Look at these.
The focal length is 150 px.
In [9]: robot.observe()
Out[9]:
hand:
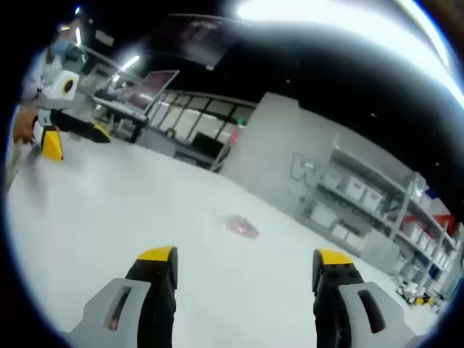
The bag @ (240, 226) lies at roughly 35 centimeters from the camera.
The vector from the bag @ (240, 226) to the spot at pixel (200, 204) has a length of 13 centimeters.
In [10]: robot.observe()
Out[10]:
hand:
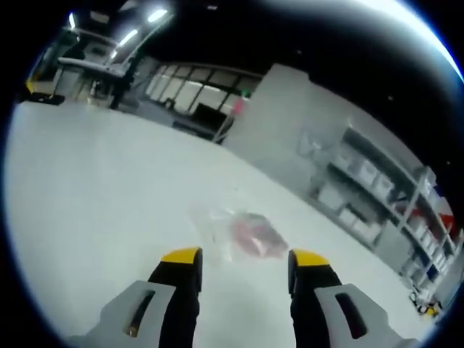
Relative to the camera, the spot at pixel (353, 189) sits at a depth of 193 centimeters.
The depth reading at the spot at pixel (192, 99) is 387 centimeters.
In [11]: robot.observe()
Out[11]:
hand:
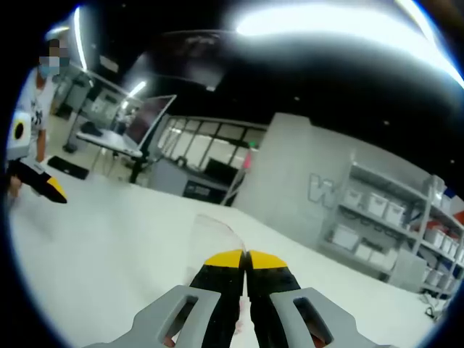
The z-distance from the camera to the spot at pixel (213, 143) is 431 centimeters.
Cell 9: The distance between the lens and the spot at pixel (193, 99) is 437 centimeters.
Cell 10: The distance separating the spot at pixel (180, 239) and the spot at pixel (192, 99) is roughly 444 centimeters.
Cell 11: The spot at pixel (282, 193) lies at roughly 260 centimeters from the camera.
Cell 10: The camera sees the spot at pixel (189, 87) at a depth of 394 centimeters.
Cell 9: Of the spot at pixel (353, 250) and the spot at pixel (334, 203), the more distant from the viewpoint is the spot at pixel (334, 203).
